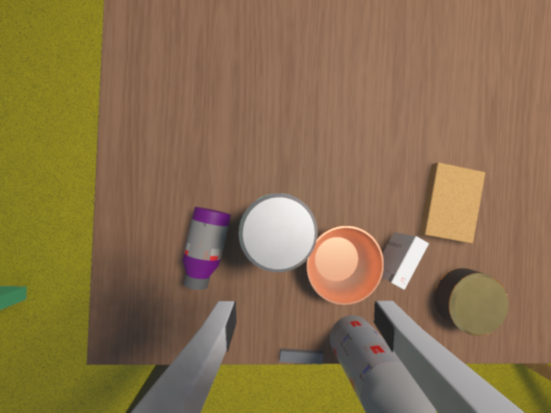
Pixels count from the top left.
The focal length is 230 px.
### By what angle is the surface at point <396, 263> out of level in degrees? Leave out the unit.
90

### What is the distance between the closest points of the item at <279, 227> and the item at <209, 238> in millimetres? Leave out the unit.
18

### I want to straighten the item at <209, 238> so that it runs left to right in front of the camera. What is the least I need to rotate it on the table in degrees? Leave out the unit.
77

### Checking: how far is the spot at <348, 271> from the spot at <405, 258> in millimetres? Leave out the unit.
76

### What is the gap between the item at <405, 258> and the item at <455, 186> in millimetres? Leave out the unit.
22

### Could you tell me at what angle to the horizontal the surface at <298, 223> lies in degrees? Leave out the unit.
0

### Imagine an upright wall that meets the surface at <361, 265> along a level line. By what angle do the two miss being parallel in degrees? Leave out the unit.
48

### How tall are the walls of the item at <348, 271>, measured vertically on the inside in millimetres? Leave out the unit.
34

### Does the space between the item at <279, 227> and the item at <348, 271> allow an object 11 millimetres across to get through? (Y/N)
Y

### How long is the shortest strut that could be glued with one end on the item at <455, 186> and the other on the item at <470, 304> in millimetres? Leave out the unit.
37

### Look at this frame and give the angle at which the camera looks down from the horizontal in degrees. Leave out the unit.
86

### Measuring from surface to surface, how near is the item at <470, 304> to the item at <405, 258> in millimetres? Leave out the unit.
74

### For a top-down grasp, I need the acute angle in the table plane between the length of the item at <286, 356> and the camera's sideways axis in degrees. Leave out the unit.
7

